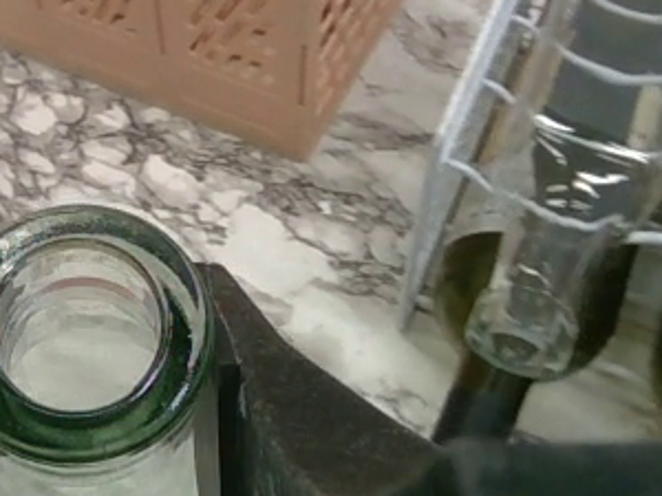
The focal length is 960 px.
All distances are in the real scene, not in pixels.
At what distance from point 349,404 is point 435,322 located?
383 millimetres

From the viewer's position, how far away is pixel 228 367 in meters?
0.103

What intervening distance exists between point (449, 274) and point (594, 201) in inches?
3.90

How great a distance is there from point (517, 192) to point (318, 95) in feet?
0.577

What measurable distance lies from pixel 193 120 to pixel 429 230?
0.593 ft

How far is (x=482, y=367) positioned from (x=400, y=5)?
10.53 inches

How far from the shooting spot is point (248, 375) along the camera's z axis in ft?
0.326

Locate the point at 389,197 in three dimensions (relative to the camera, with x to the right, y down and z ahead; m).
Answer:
(0.028, -0.027, 0.511)

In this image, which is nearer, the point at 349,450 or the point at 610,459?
the point at 610,459

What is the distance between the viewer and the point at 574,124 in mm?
385

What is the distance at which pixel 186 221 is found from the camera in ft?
1.623

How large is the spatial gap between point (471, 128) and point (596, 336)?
100 mm

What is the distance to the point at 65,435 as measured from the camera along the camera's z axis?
0.340 feet

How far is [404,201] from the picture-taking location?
51.1 centimetres

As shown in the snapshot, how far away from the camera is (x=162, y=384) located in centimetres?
10.6

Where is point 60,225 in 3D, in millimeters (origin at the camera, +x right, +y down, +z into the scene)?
(-32, -2, 110)

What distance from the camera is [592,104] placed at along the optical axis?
401 mm

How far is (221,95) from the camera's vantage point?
0.502 metres

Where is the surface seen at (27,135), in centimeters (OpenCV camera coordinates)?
(-17.1, -6.3, 51.9)
